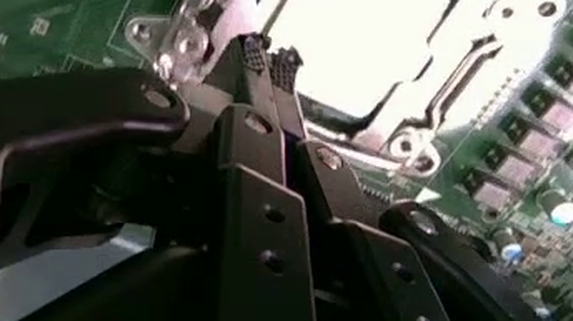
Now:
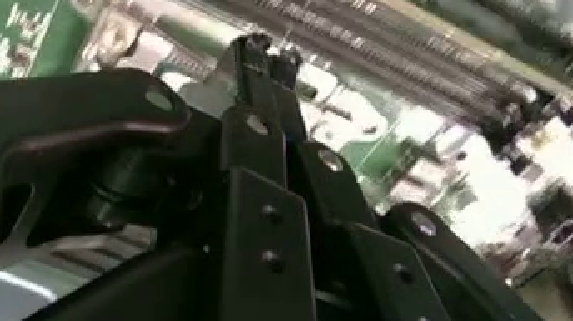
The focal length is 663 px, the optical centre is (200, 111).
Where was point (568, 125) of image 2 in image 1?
out of view
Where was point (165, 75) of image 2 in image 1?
out of view
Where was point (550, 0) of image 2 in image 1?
out of view
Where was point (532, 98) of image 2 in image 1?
out of view
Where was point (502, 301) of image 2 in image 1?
on the gripper
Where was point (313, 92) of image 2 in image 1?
out of view
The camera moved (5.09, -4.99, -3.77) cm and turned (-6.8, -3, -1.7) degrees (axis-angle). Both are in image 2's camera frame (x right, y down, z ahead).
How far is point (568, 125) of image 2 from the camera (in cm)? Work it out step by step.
Same point in image 1: out of view, so can't triangulate
Estimated depth ≈ 17.6 cm
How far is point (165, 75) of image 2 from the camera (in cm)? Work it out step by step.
Same point in image 1: out of view, so can't triangulate
Estimated depth ≈ 19.0 cm
